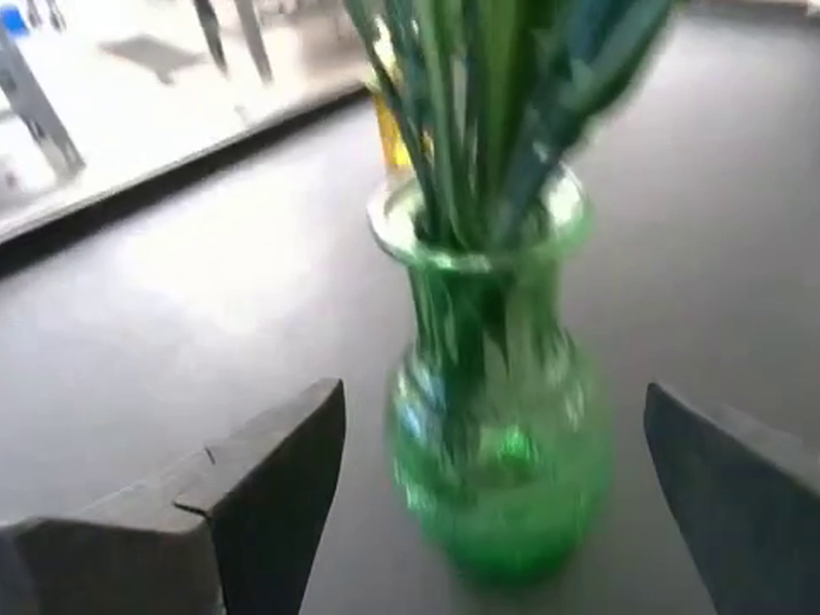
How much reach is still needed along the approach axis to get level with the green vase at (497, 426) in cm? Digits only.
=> 3.3
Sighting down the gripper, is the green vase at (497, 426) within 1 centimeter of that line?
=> No
